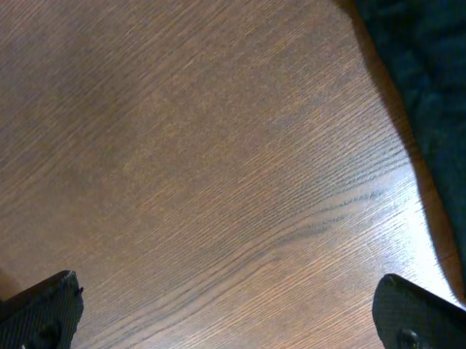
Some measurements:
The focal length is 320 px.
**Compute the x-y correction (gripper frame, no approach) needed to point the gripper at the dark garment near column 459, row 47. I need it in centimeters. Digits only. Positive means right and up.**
(14.8, 6.2)

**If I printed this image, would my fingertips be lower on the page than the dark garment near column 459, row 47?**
yes

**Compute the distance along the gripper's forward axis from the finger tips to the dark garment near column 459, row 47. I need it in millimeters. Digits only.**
145

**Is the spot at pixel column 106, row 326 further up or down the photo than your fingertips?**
down

